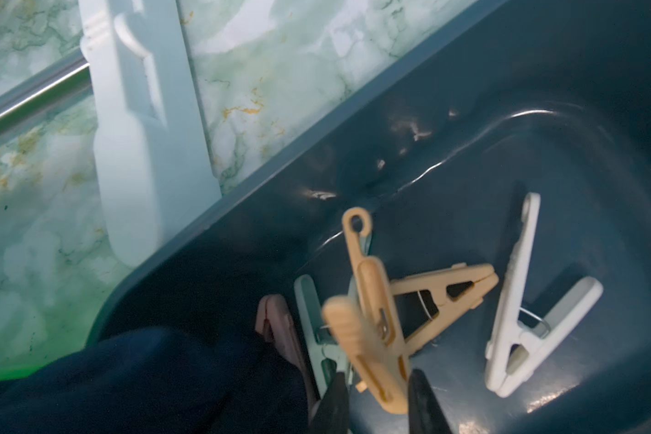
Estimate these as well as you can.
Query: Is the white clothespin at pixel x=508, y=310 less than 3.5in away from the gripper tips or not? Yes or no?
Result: yes
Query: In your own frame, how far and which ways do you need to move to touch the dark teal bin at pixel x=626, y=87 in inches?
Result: 3.7in right, 3.0in up, 2.4in forward
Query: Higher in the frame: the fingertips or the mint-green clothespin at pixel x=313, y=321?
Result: the mint-green clothespin at pixel x=313, y=321
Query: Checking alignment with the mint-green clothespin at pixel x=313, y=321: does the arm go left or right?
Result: left
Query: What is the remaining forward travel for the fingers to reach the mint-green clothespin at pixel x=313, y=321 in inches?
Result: 1.7in
